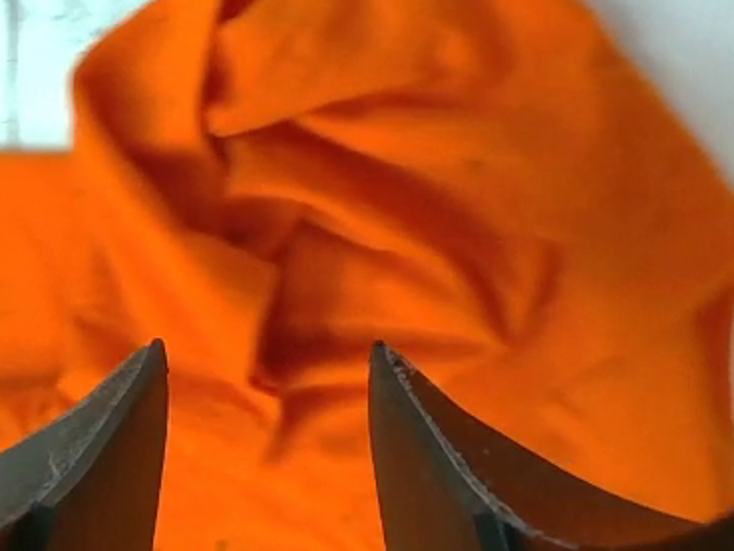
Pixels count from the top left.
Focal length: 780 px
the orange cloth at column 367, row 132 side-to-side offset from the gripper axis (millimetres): 26 right
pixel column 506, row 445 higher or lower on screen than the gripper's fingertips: lower
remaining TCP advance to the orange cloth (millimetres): 75
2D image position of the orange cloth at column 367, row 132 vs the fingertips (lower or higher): higher
